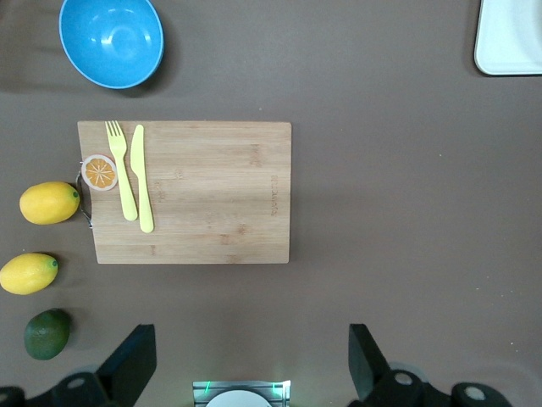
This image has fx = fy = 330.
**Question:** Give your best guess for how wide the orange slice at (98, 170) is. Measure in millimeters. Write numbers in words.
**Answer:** Fifty-five millimetres.

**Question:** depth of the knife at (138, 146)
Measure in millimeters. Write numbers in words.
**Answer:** Five hundred eight millimetres.

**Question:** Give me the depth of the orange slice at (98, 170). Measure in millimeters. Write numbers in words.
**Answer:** Five hundred fourteen millimetres.

